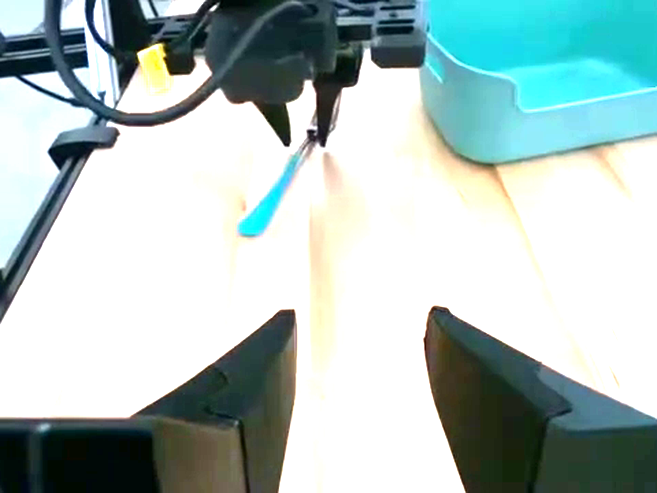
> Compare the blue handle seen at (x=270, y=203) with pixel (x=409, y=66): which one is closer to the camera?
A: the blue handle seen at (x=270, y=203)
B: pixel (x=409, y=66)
B
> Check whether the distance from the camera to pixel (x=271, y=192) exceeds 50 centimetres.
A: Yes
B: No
B
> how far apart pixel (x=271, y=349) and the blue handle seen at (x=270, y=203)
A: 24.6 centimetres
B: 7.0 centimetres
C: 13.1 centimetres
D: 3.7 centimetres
A
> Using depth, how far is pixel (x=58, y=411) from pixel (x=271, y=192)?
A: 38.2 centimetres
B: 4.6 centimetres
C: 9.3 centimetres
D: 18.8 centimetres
D
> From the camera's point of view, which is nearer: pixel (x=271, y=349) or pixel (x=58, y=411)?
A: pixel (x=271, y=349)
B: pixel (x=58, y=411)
A
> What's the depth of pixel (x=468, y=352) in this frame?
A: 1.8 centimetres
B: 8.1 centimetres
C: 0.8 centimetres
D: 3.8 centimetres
B
